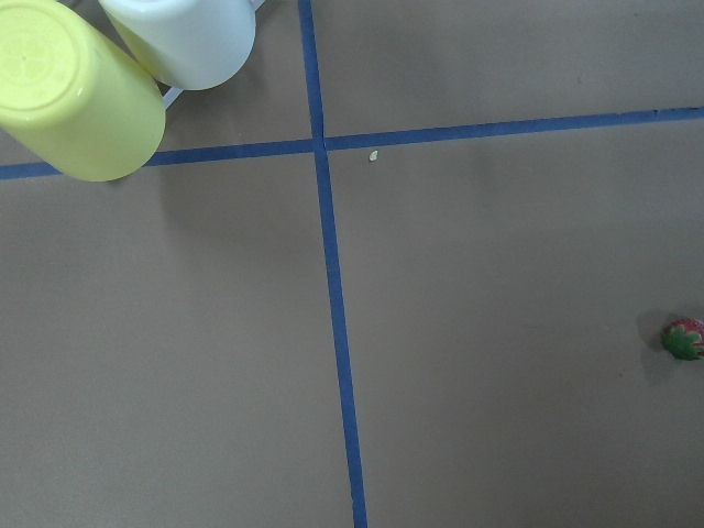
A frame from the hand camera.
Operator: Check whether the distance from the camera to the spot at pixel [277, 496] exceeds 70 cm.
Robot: no
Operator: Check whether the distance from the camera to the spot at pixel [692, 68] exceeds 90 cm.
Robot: no
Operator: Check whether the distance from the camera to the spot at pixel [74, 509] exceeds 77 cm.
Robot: no
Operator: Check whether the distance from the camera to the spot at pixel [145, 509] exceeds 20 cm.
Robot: yes
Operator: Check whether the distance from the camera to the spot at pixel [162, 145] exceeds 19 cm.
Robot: yes
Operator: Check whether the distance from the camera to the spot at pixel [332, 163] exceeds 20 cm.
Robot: yes
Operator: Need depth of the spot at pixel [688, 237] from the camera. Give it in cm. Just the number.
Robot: 40.1
